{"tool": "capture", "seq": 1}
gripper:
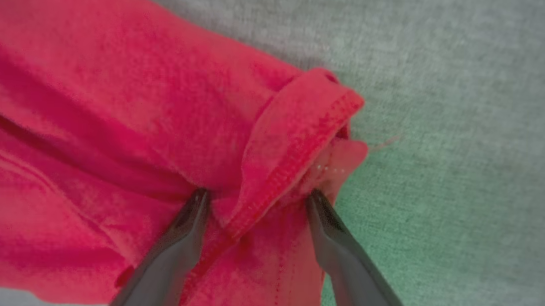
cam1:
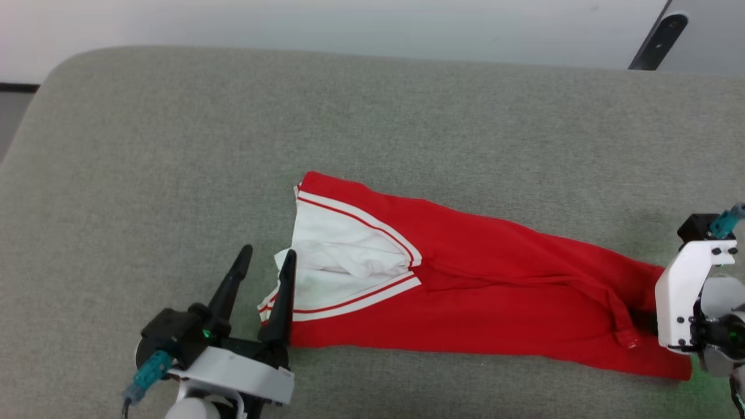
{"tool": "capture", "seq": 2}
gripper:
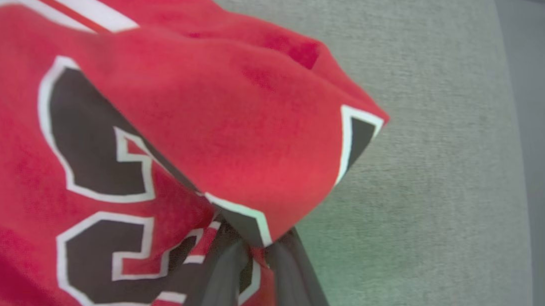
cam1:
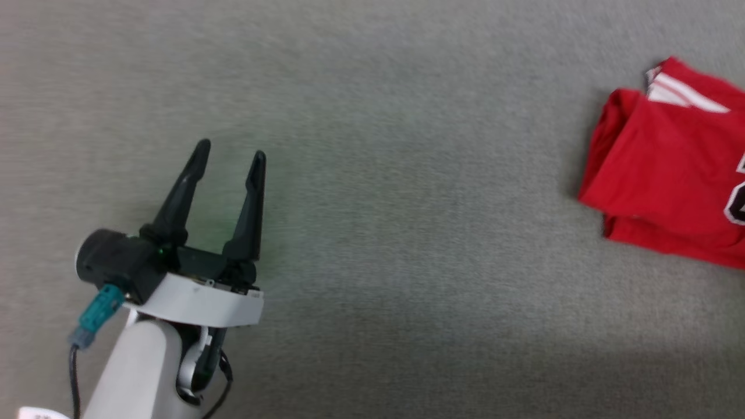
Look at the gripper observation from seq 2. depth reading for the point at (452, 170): 0.150 m
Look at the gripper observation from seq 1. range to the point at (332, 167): 0.080 m
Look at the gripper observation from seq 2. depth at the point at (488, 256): 0.146 m
